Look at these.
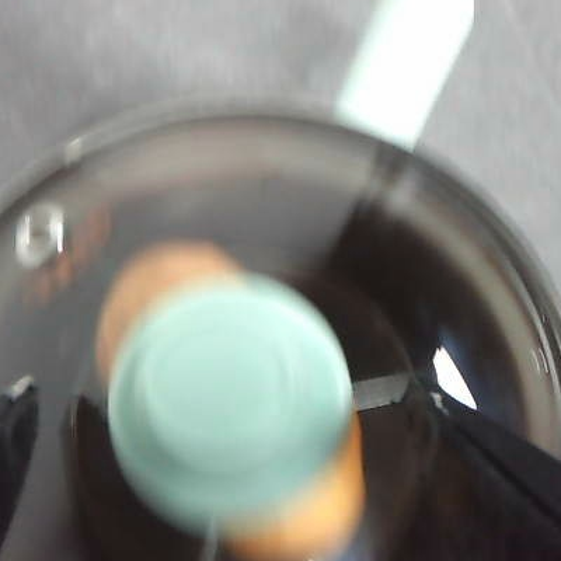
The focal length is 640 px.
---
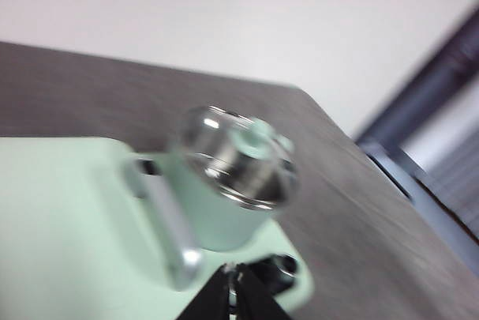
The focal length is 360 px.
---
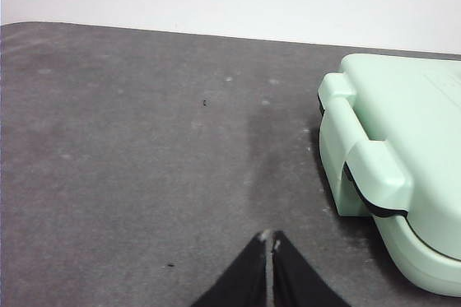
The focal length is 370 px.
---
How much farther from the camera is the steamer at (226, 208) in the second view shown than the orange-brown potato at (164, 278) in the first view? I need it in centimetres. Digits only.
19.8
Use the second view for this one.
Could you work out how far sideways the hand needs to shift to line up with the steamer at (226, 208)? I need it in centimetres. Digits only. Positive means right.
-0.7
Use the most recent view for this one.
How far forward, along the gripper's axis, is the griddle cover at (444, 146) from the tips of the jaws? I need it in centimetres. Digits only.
12.3
